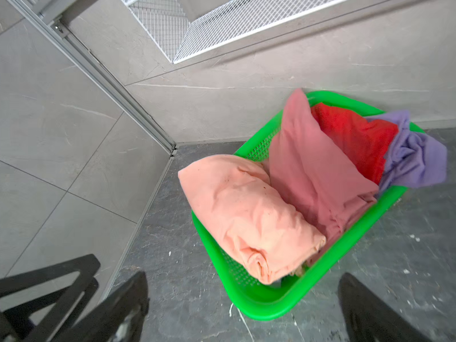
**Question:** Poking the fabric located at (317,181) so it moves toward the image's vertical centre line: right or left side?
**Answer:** Right

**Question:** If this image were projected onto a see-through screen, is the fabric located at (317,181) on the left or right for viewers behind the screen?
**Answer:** Left

